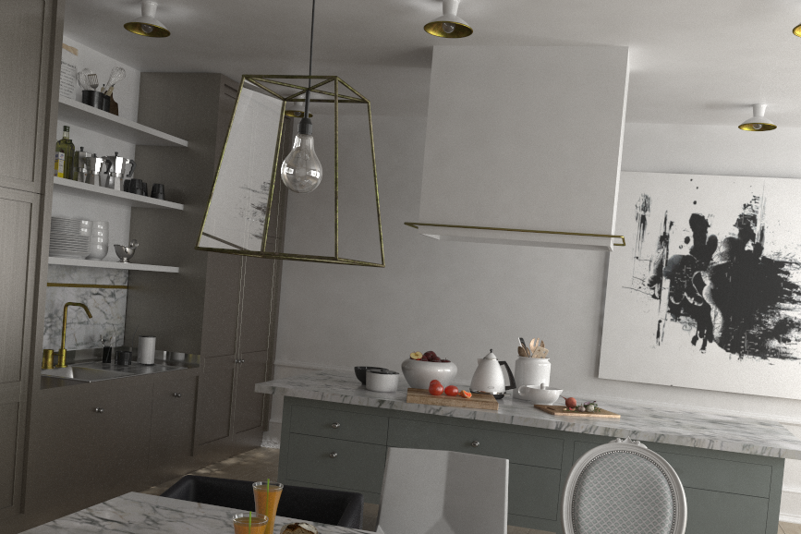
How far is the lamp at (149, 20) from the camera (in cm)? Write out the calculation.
Opposite edges: (123, 27), (166, 27)
True size ≈ 18.7 cm
Apparent size = 166 − 123 = 43 px
Focal length ≈ 820 px
Depth = focal length × true size ÷ apparent size = 820 × 18.7 ÷ 43 = 356.6 cm
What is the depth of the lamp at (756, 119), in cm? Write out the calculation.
Opposite edges: (738, 126), (776, 126)
True size ≈ 21.0 cm
Apparent size = 776 − 738 = 38 px
Depth = focal length × true size ÷ apparent size = 820 × 21.0 ÷ 38 = 453.2 cm
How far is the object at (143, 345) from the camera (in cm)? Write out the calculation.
Opposite edges: (100, 340), (155, 340)
True size ≈ 31.4 cm
Apparent size = 155 − 100 = 55 px
Depth = focal length × true size ÷ apparent size = 820 × 31.4 ÷ 55 = 468.1 cm
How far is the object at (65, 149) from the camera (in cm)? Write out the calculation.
Opposite edges: (66, 125), (65, 178)
True size ≈ 26.5 cm
Apparent size = √((66 − 65)² + (178 − 125)²) = 53 px
Depth = focal length × true size ÷ apparent size = 820 × 26.5 ÷ 53 = 410.0 cm
